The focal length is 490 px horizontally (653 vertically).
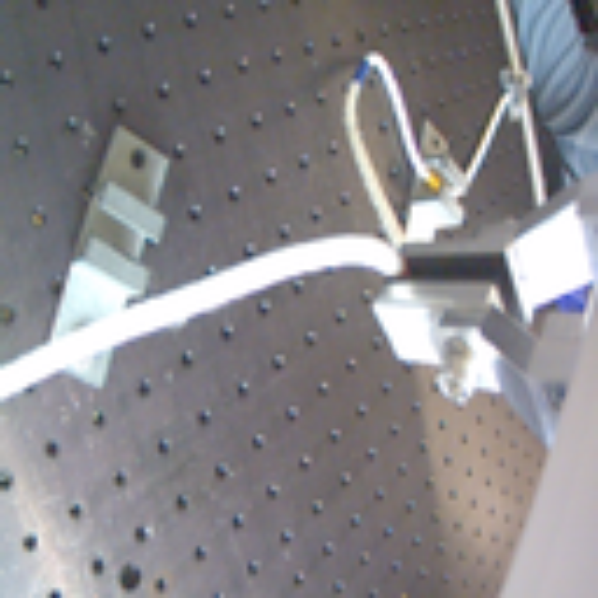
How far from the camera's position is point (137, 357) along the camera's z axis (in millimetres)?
228

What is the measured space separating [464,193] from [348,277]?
5.82 inches

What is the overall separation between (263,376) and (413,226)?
0.144 m

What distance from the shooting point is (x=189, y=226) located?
9.61 inches

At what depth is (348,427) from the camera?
30.9 centimetres

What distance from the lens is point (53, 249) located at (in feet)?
0.667

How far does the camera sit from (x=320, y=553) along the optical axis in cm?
29.5

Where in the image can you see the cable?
(235, 291)

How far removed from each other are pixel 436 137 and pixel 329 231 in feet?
0.413

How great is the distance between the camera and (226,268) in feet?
0.843

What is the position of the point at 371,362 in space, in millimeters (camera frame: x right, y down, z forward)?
(51, 32, 322)

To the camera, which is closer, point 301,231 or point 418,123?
point 301,231

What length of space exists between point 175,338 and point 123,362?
0.093 ft

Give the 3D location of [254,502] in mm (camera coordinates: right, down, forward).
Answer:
(-23, 86, 267)

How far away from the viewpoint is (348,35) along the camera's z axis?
31.2 cm

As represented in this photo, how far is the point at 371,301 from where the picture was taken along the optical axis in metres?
0.321

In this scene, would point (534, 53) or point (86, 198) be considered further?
point (534, 53)

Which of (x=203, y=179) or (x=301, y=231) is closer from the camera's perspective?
(x=203, y=179)
